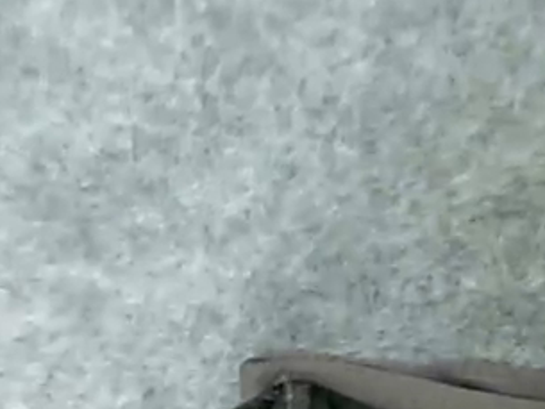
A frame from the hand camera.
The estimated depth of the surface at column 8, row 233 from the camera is 0.12 m.
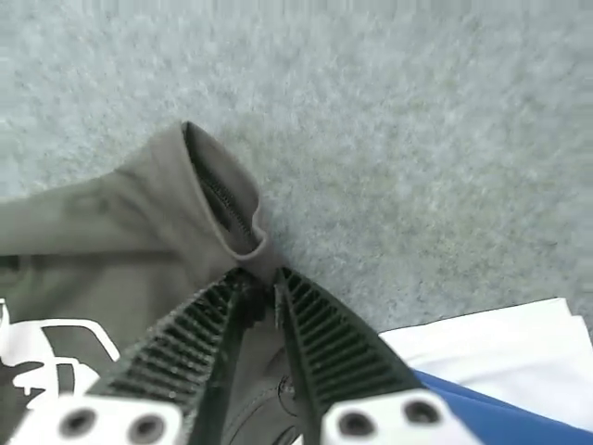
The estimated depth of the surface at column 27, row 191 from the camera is 0.21 m.
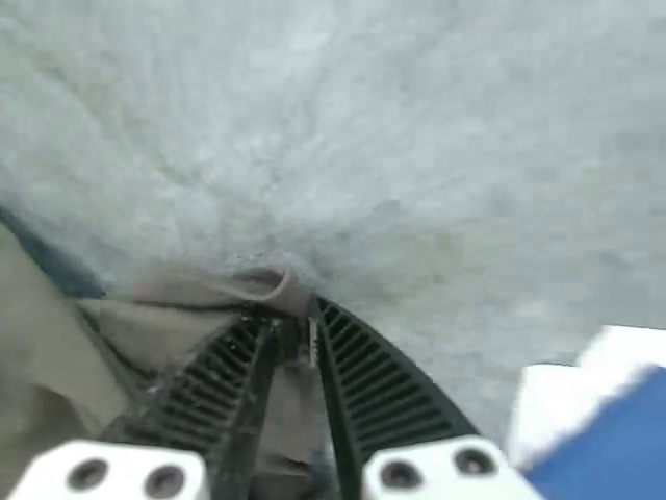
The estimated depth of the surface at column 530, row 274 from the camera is 0.15 m.
